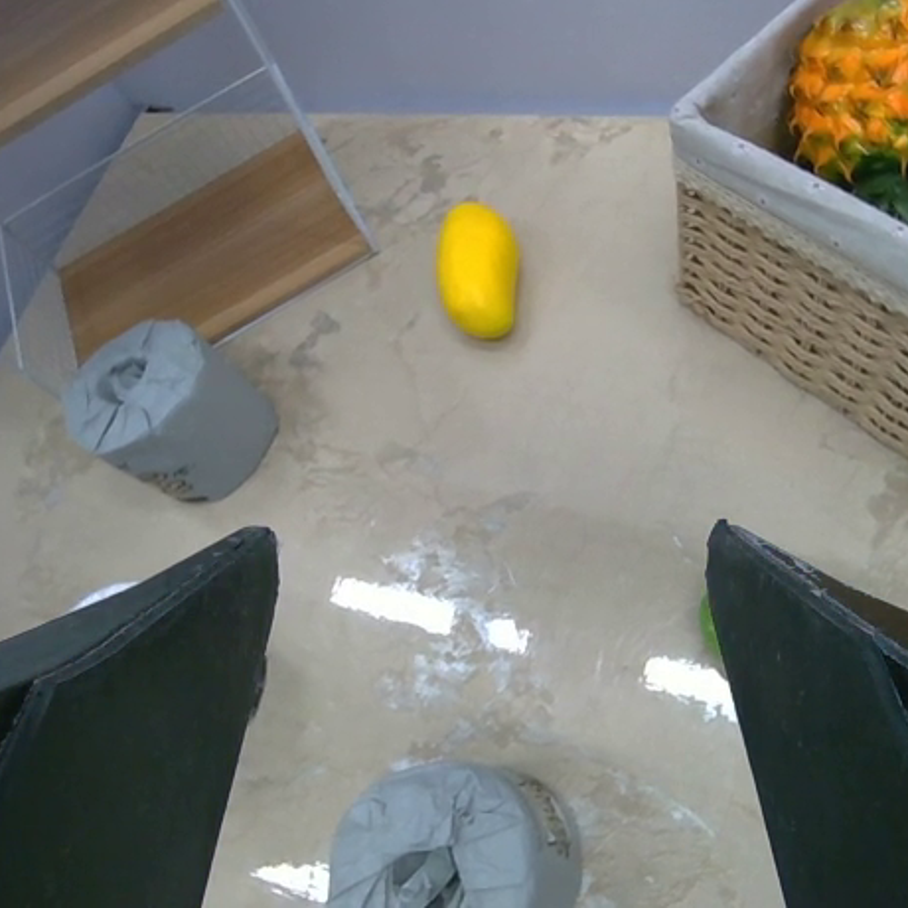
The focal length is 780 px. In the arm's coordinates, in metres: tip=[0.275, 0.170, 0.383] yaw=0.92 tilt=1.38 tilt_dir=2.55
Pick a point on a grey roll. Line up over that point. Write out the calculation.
Grey roll: at (454, 837)
Going straight down, the gripper lands at: (656, 762)
Error right in the image ≈ -0.085 m
Error up in the image ≈ -0.043 m
Image right, in the arm's axes = (cos(yaw), sin(yaw)) = (cos(0.92), sin(0.92)) = (0.606, 0.796)
Image up, in the arm's axes = (-sin(yaw), cos(yaw)) = (-0.796, 0.606)
Move = error right × image right + error up × image up = -0.085 × (0.606, 0.796) + (-0.043) × (-0.796, 0.606) = (-0.017, -0.094) m
New position = tip + move = (0.275, 0.170) + (-0.017, -0.094) = (0.258, 0.076) m
Length of the move = √((-0.017)² + (-0.094)²) = 0.096 m
Lined up before the move (within 0.02 m)? 0.096 ≥ 0.02, so no
